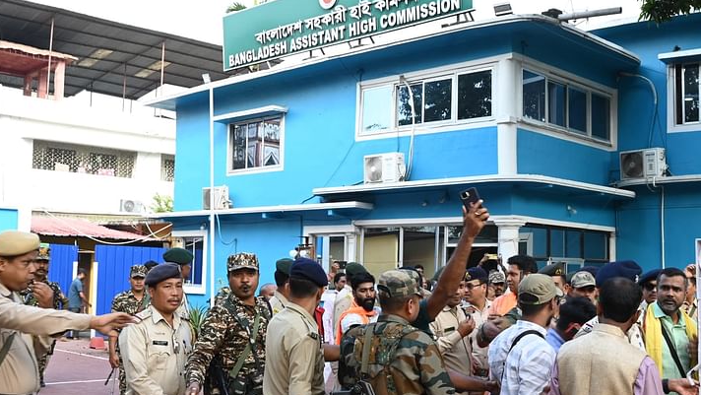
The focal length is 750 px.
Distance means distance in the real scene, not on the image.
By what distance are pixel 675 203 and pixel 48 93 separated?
24.0 m

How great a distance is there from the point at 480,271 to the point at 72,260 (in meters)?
15.3

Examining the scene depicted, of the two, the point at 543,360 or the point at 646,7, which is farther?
the point at 646,7

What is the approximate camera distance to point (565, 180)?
42.9ft

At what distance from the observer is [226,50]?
60.1 feet

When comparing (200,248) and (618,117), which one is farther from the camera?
(200,248)

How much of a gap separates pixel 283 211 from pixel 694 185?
323 inches

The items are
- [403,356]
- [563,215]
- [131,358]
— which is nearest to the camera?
[403,356]

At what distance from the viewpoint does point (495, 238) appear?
13064 millimetres

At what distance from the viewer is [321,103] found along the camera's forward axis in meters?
16.3

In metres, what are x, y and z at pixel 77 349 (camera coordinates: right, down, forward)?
(-6.44, 3.57, 17.47)

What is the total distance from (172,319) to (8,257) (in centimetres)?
120

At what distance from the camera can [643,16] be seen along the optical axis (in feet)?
31.2

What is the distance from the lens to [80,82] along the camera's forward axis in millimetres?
31178

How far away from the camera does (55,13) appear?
80.0ft

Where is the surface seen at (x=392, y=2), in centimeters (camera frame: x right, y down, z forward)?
(82, -384, 1477)

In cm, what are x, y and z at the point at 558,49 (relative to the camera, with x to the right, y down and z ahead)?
(383, -272, 1382)

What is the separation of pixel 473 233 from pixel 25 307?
2488mm

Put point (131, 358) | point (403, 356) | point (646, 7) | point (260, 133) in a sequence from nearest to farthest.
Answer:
1. point (403, 356)
2. point (131, 358)
3. point (646, 7)
4. point (260, 133)

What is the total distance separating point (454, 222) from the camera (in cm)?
1342

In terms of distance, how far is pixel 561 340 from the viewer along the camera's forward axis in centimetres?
455

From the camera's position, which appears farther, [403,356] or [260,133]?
[260,133]

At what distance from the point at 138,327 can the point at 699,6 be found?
7.63 metres
